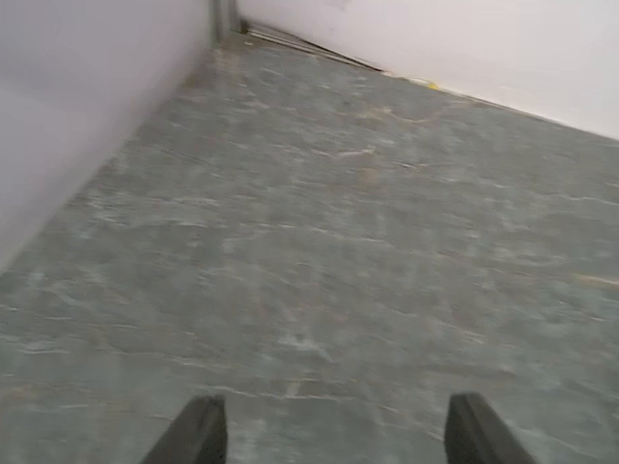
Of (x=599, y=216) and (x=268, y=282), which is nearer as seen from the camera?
(x=268, y=282)

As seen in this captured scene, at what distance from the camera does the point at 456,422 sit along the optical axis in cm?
9.3

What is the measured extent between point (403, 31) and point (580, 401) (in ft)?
1.244

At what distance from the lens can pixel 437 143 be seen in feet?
1.459

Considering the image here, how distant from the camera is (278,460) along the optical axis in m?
0.278

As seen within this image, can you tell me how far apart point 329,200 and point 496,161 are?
0.584 ft

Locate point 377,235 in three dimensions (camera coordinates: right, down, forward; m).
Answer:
(0.057, 0.000, 0.373)

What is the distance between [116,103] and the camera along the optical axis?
0.415 m

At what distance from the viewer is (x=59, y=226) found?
1.169ft

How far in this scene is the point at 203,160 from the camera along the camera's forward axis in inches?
16.00

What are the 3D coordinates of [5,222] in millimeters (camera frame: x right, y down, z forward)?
(-220, -9, 340)

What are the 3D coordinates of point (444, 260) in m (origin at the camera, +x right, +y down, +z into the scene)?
(0.109, 0.019, 0.364)

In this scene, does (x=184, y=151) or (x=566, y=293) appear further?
(x=184, y=151)

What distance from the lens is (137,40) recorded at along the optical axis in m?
0.418

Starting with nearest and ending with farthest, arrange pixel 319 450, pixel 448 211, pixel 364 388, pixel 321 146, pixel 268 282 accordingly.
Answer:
pixel 319 450, pixel 364 388, pixel 268 282, pixel 448 211, pixel 321 146

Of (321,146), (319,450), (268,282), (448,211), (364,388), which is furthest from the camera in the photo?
(321,146)

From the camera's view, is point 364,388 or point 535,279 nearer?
point 364,388

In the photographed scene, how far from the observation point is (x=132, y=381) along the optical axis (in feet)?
0.971

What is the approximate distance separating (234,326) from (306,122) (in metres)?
0.212

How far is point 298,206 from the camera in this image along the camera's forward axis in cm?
38.5

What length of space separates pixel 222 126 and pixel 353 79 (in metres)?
0.162

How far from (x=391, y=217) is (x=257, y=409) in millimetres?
177

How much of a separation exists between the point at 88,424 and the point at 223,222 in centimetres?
15.2
